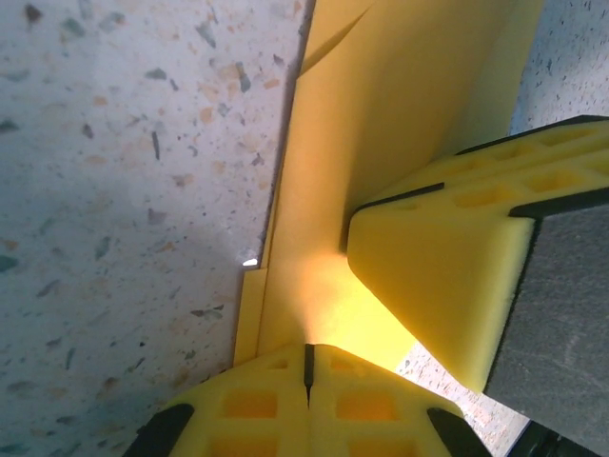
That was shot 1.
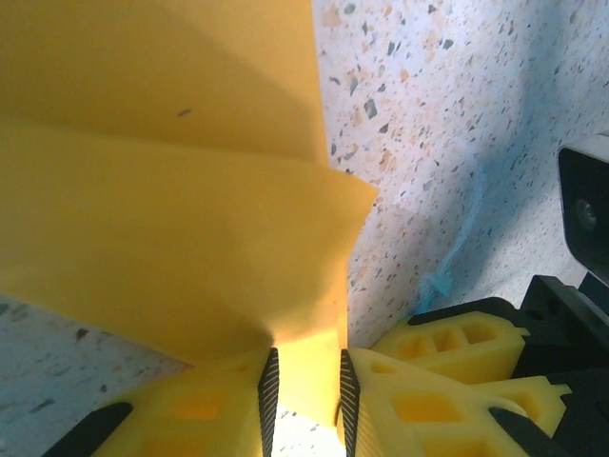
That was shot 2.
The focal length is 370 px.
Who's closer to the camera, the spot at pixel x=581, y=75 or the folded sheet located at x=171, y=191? That would be the folded sheet located at x=171, y=191.
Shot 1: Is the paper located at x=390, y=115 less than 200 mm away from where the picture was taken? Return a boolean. true
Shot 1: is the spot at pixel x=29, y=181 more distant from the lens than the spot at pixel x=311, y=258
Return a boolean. false
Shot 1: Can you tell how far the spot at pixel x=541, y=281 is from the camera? 58 mm or so.
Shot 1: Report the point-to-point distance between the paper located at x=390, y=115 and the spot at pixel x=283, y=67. Best guess: 32 mm.
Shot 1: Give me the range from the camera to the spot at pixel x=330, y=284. Somewhere near 92 mm.
